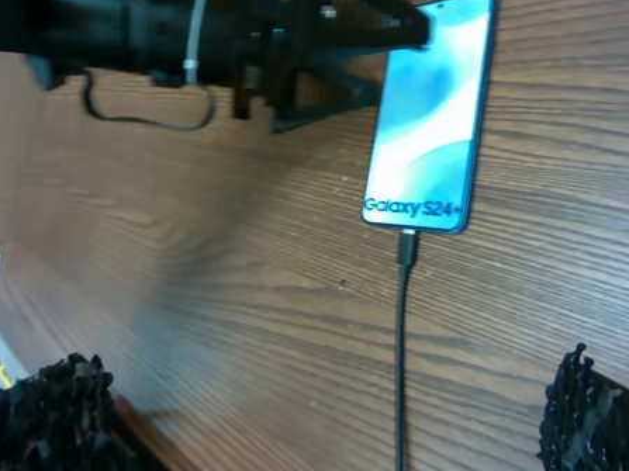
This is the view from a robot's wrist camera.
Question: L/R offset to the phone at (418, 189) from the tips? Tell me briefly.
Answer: For the phone: 5.4 cm right.

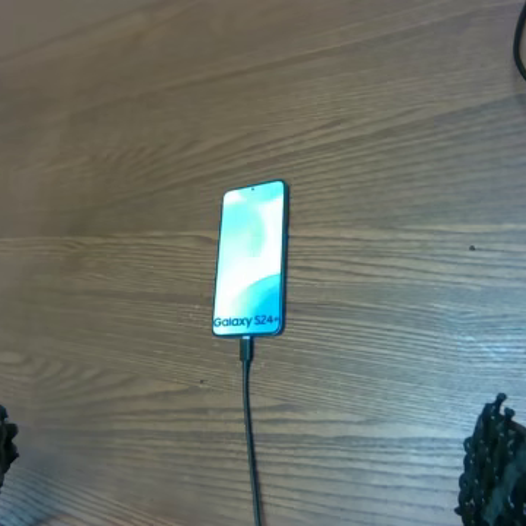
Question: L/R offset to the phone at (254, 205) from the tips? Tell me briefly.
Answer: For the phone: 1.0 cm right.

